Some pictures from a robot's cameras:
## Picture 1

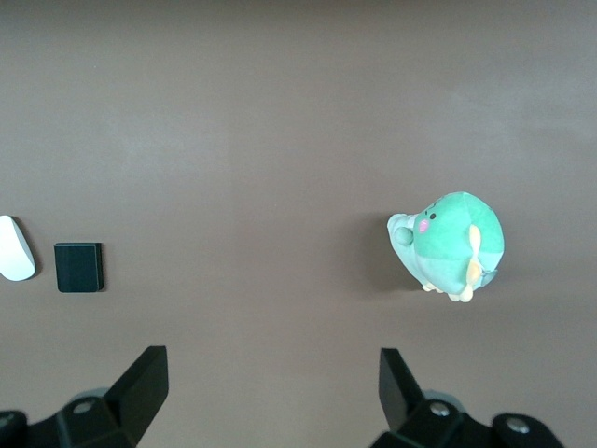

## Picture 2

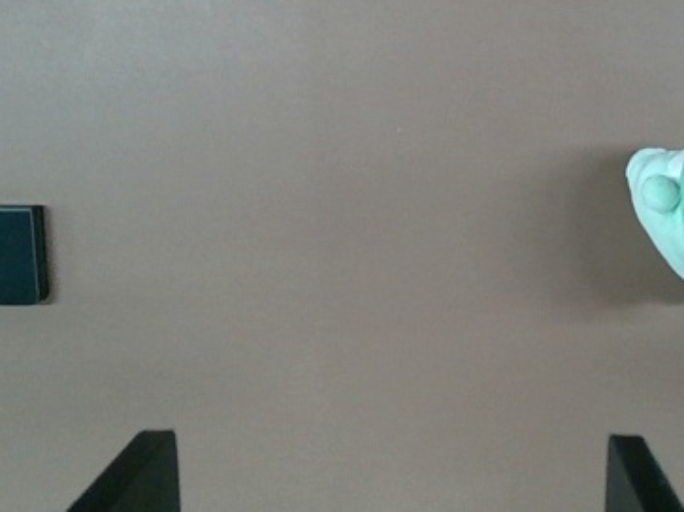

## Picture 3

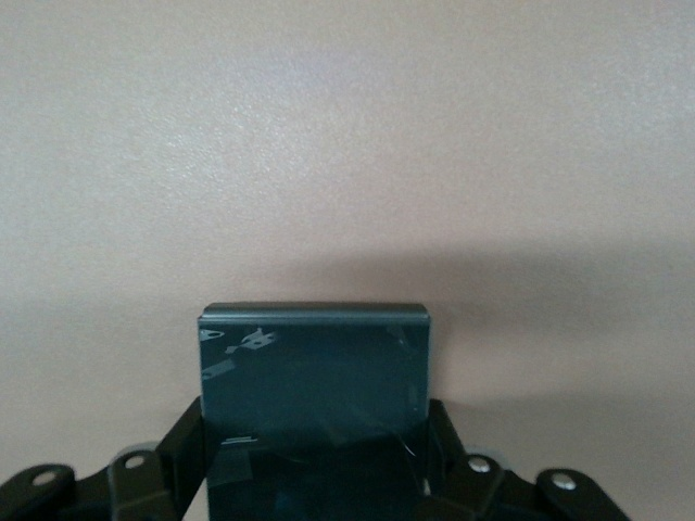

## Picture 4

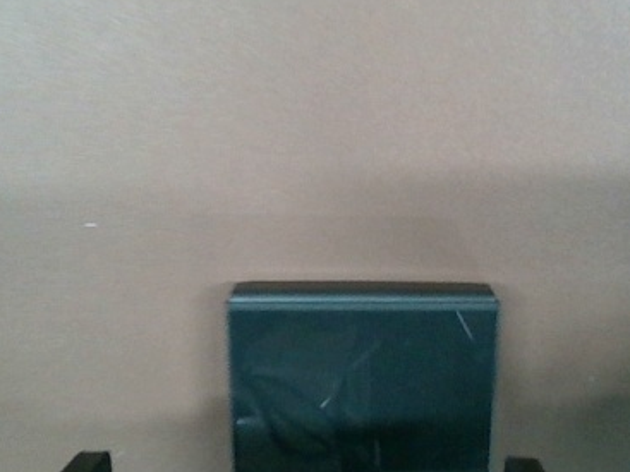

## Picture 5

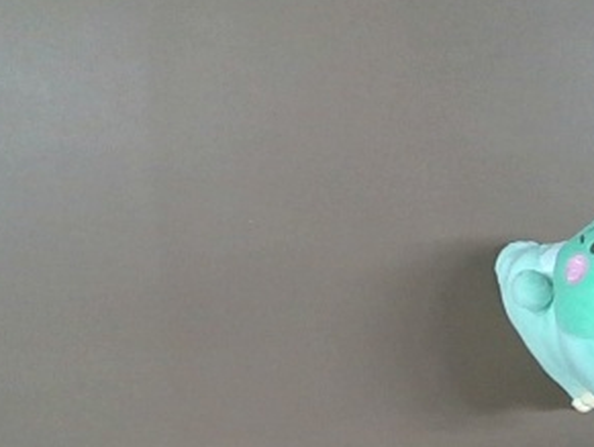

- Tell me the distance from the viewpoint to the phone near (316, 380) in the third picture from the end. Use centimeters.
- 13.2 cm
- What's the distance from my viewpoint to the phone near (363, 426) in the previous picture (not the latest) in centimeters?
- 17.7 cm
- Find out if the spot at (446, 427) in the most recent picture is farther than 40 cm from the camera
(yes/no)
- yes
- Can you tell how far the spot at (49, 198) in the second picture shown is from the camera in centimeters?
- 65.0 cm
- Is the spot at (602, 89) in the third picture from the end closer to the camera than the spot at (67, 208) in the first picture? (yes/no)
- yes
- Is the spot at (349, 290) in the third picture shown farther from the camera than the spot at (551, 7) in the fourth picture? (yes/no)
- no
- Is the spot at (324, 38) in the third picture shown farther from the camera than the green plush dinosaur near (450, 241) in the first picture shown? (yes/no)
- no
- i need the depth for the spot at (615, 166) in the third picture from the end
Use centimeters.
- 13.7 cm
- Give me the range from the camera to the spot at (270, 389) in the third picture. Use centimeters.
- 13.2 cm
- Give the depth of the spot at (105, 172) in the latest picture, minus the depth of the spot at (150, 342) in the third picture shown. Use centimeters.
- 44.6 cm
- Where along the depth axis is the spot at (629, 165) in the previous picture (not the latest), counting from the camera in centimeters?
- 17.7 cm
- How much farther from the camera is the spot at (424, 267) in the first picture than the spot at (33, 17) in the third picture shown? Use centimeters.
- 31.5 cm
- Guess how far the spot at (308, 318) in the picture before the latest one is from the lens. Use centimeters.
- 17.3 cm
